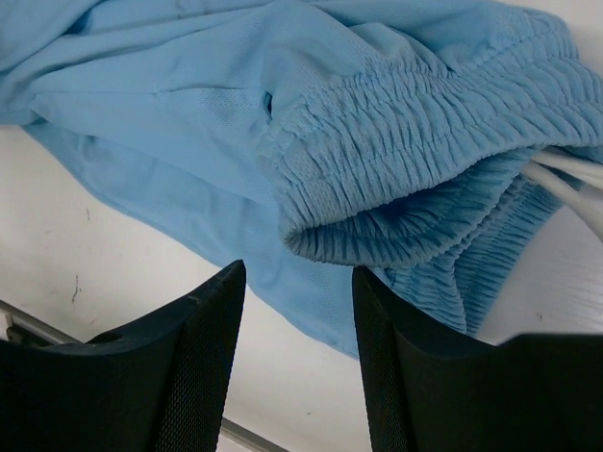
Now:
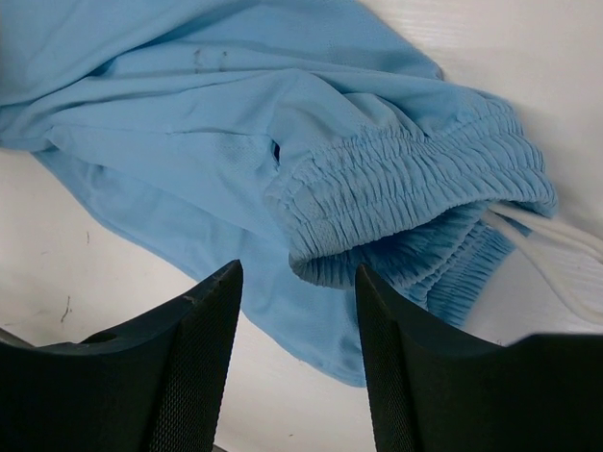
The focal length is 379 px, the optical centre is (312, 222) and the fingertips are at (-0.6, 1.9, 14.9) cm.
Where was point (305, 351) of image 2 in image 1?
[317, 329]
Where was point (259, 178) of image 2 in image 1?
[252, 137]
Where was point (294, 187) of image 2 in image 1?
[285, 141]
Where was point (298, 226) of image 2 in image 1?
[289, 189]
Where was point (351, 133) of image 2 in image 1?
[354, 70]
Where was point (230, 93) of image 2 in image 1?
[217, 40]
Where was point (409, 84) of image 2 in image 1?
[427, 5]
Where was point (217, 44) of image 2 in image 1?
out of view
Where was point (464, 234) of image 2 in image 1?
[500, 192]
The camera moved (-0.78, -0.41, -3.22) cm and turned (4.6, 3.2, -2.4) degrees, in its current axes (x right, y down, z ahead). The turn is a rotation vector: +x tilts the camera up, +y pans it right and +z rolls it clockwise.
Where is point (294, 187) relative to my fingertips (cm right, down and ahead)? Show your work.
In image 1: (285, 141)
Lens distortion: small
With the camera's turn undone = (285, 141) rotated by (-4.6, -3.2, 2.4) degrees = (267, 171)
Shift in x = 267 − 294 = -27 px
Pixels from centre = 267 − 312 = -45 px
Depth = (focal length × move right − pixels from centre × move ahead) / shift = (379 × (-0.78) − (-45) × (-3.22)) / (-27) = (-295.62 − 144.9) / (-27) = -440.52 / (-27) = 16.3 cm
Right of the camera = (x − centre x) × depth / focal length = (294 − 312) × 16.3 / 379 = -0.8 cm
Down from the camera = (y − centre y) × depth / focal length = (187 − 222) × 16.3 / 379 = -1.5 cm
From the fingertips = (right, down, depth) − fingertips = (-0.8, -1.5, 16.3) − (-0.6, 1.9, 14.9) = (-0.2, -3.4, 1.4) cm
Would closing now pinch that exact spot? no
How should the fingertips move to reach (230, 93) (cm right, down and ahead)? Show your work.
In image 1: (217, 40)
Lens distortion: small
With the camera's turn undone = (217, 40) rotated by (-4.6, -3.2, 2.4) degrees = (205, 70)
Shift in x = 205 − 230 = -25 px
Pixels from centre = 205 − 312 = -107 px
Depth = (focal length × move right − pixels from centre × move ahead) / shift = (379 × (-0.78) − (-107) × (-3.22)) / (-25) = (-295.62 − 344.54) / (-25) = -640.16 / (-25) = 25.6 cm
Right of the camera = (x − centre x) × depth / focal length = (230 − 312) × 25.6 / 379 = -5.5 cm
Down from the camera = (y − centre y) × depth / focal length = (93 − 222) × 25.6 / 379 = -8.7 cm
From the fingertips = (right, down, depth) − fingertips = (-5.5, -8.7, 25.6) − (-0.6, 1.9, 14.9) = (-4.9, -10.6, 10.7) cm
Would closing now pinch that exact spot? no
